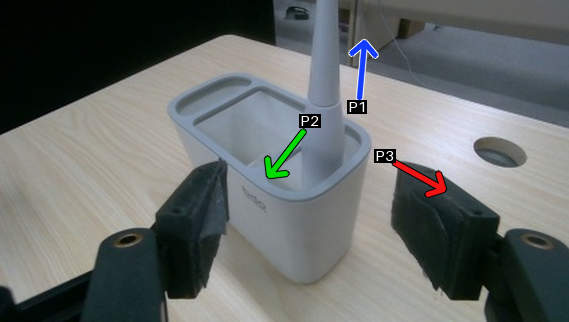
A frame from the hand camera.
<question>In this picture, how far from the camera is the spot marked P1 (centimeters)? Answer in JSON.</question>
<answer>{"estimate_cm": 167.0}</answer>
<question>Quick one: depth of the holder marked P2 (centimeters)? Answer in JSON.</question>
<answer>{"estimate_cm": 17.5}</answer>
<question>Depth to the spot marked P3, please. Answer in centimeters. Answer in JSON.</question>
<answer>{"estimate_cm": 7.7}</answer>
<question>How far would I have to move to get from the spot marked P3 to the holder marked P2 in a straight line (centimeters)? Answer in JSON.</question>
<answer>{"estimate_cm": 11.0}</answer>
